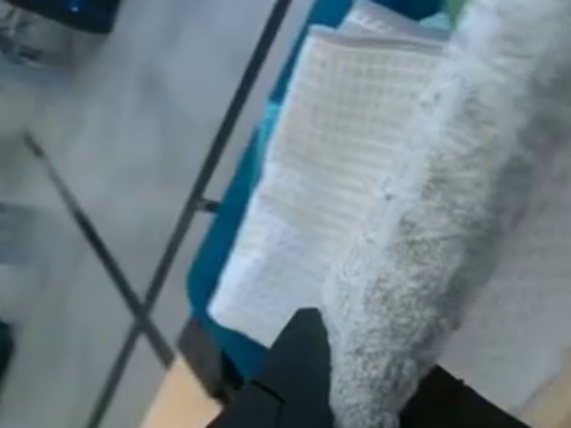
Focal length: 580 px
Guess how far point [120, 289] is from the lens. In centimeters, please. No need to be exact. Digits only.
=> 227
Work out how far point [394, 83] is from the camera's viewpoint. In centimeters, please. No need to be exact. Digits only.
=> 28
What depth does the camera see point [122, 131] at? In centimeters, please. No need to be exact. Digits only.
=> 247
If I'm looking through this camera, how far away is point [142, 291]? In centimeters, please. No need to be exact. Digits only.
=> 217
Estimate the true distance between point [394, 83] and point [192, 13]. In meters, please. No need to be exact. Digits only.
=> 2.10
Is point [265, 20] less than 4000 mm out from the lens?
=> yes
